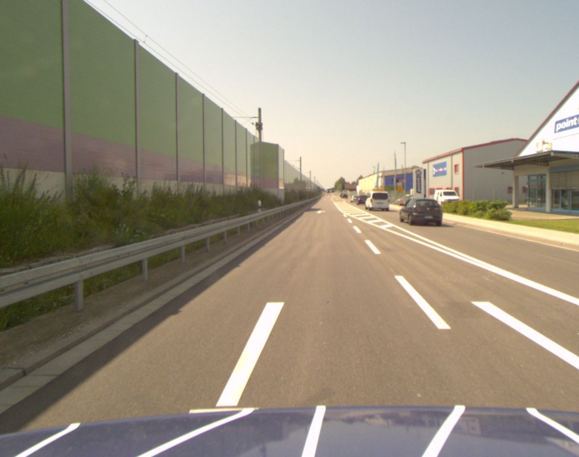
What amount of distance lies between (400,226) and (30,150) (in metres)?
15.7

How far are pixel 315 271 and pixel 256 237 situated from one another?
7802mm

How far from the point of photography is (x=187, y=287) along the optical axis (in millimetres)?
8210

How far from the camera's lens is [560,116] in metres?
24.9

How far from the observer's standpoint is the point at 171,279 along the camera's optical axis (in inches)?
345

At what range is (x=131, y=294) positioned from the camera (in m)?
7.53

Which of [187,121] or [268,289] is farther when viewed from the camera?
[187,121]

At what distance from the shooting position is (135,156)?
45.2 ft

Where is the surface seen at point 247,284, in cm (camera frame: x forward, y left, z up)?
(819, 77, -107)

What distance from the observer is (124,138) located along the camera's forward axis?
515 inches

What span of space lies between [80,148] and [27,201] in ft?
11.9

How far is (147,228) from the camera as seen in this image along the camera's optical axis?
481 inches

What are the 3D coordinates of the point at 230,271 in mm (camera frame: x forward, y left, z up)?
(9598, 1289, -972)

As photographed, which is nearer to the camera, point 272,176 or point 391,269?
point 391,269

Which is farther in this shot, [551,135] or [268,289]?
[551,135]

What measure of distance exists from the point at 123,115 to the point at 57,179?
3825mm

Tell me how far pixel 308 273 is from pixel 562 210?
2406 centimetres

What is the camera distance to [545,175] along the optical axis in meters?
29.3

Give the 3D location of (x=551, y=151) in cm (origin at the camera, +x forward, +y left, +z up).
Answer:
(2193, -1499, 438)

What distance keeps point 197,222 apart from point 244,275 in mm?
7292

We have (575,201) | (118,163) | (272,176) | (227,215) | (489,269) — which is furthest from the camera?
(272,176)

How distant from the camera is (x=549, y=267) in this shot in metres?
9.41

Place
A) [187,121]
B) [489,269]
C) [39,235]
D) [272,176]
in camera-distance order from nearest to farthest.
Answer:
[39,235] → [489,269] → [187,121] → [272,176]
